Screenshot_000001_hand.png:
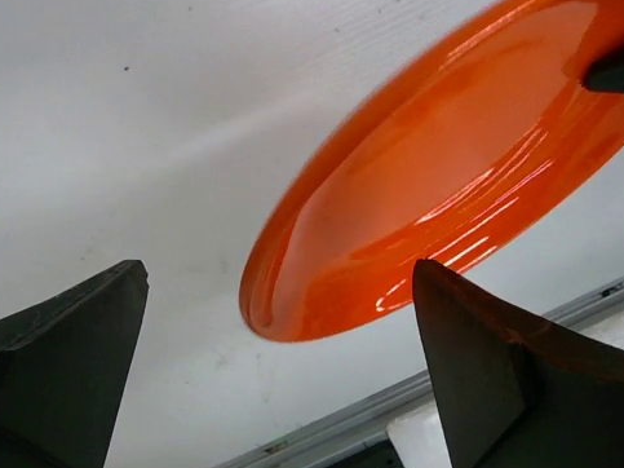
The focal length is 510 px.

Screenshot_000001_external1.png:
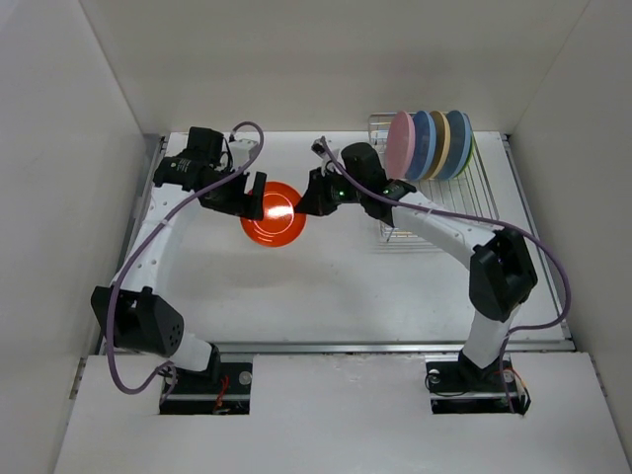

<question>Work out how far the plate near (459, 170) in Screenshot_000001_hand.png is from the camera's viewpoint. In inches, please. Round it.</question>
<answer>approx. 7 inches</answer>
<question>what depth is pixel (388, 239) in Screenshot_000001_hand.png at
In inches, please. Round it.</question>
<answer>approx. 7 inches</answer>
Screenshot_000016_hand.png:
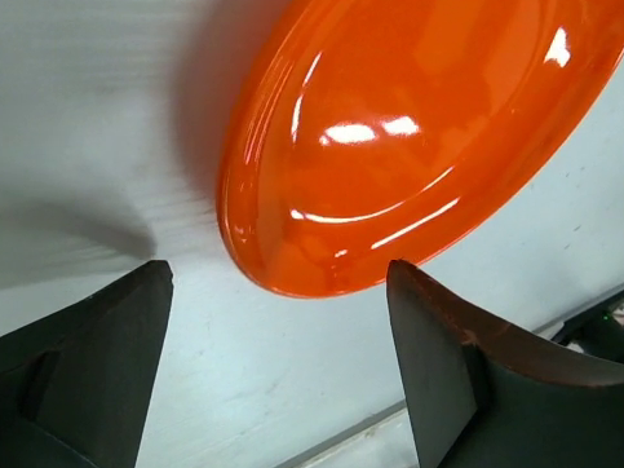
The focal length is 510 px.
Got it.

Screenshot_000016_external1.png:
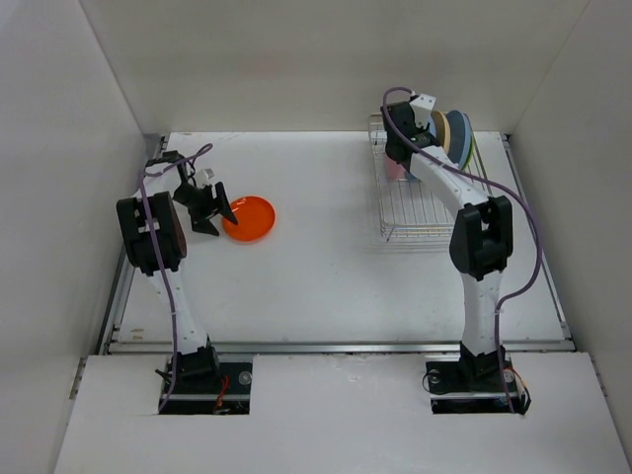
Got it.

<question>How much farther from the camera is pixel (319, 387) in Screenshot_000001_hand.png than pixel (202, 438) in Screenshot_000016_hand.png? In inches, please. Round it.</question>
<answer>5 inches</answer>
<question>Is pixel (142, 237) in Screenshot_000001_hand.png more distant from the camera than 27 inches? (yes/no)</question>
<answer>no</answer>
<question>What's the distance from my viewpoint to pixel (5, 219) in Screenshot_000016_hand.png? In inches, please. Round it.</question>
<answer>approx. 4 inches</answer>
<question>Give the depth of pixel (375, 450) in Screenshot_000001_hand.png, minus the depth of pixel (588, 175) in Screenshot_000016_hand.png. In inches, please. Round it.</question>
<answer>6 inches</answer>
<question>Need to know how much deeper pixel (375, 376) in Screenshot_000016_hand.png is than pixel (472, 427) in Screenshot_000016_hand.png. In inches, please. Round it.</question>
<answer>approx. 12 inches</answer>
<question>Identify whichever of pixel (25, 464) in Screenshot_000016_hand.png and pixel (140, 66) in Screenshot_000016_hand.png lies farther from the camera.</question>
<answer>pixel (140, 66) in Screenshot_000016_hand.png</answer>
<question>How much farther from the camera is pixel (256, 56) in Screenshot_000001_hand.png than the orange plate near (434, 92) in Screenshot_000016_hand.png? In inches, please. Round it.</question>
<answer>6 inches</answer>
